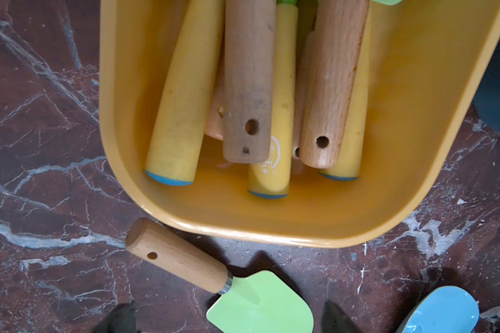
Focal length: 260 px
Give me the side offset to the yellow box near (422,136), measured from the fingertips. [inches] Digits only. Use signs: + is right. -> 4.1
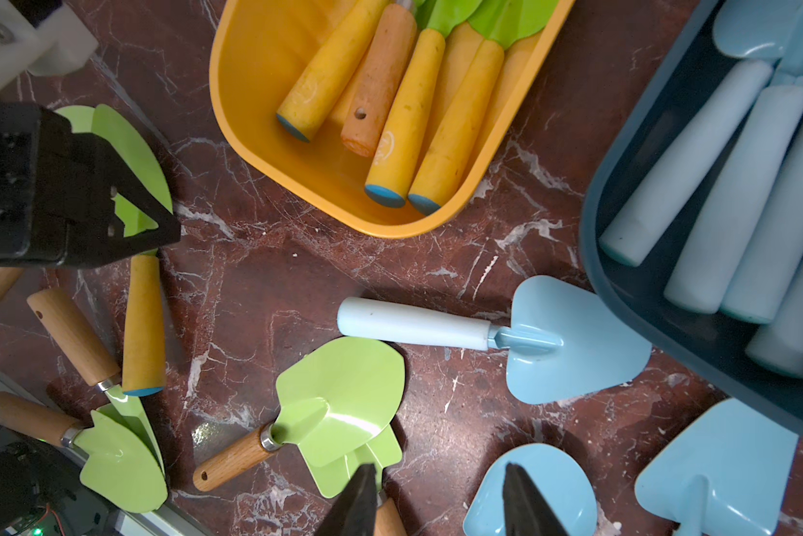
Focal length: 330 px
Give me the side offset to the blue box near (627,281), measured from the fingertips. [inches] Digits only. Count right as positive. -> 4.5
